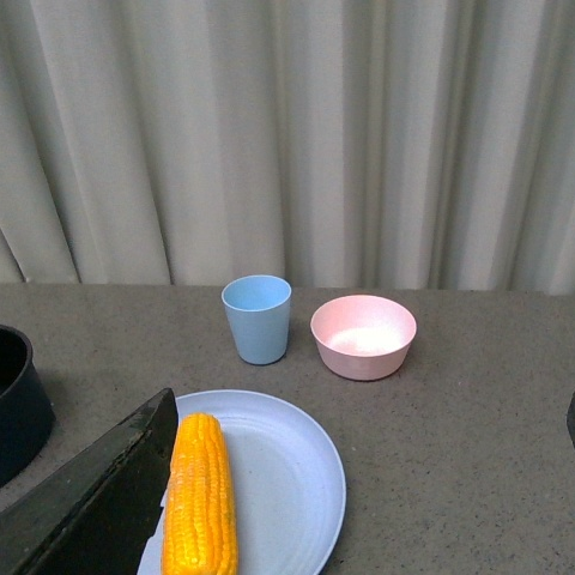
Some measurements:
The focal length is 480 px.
How far ahead, along the approach direction, is the corn from the gripper fingers? I need it in centimeters. Roughly is fine. Spell it out.
thirteen centimetres
How should I move, left or right, to get my gripper in line with the corn?
left
wrist cam: the corn above or below the jaws' center line, how far
I need it in centimeters. Roughly is fine. Spell it out.
down: twenty-three centimetres
